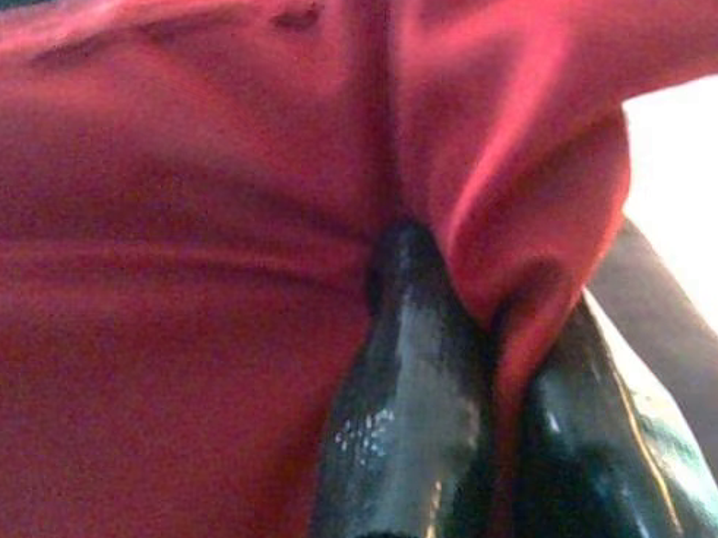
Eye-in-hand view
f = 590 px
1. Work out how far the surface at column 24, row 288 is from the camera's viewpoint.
The camera is 3.6 inches from the surface at column 24, row 288.
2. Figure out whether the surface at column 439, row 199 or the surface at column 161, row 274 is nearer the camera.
It's the surface at column 439, row 199.
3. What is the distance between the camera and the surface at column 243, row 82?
3.7 inches from the camera.
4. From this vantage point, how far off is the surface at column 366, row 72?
The surface at column 366, row 72 sits about 3.5 inches away.
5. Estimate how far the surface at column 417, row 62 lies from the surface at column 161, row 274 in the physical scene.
Around 2.0 inches, point to point.
